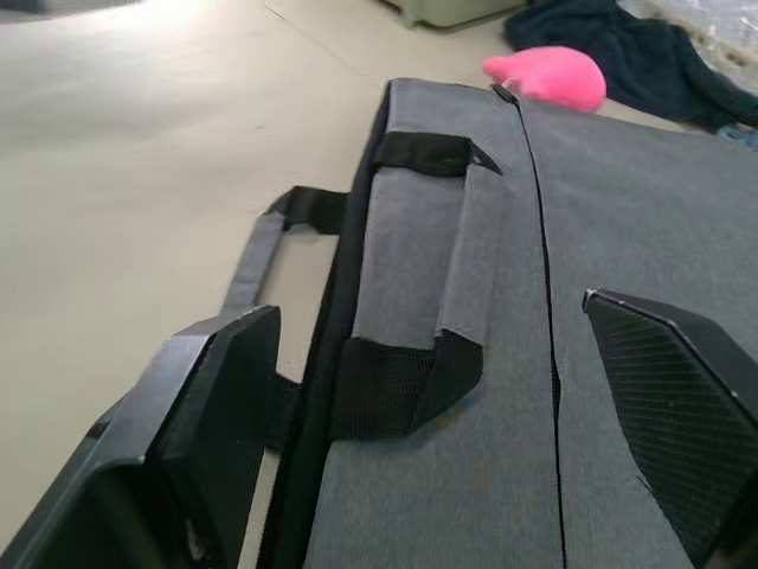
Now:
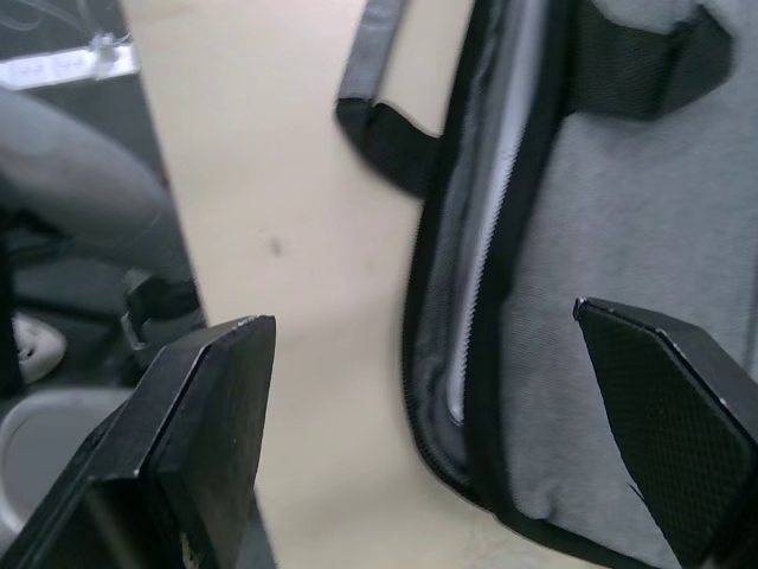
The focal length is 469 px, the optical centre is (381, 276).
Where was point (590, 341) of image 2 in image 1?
on the gripper
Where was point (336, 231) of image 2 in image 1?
out of view
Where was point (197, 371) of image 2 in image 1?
on the gripper
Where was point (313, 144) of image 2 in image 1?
out of view
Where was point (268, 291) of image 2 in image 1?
out of view
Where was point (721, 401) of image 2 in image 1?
on the gripper
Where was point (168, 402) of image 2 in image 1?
on the gripper
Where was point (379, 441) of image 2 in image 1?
out of view
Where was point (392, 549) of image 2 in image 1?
out of view
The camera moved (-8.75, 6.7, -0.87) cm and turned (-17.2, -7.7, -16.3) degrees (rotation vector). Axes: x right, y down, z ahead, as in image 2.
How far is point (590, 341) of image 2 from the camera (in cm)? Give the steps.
In image 1: it moves with the camera, so can't triangulate
Depth ≈ 9.8 cm
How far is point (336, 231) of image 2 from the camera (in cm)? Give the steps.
In image 1: out of view, so can't triangulate
Depth ≈ 18.4 cm
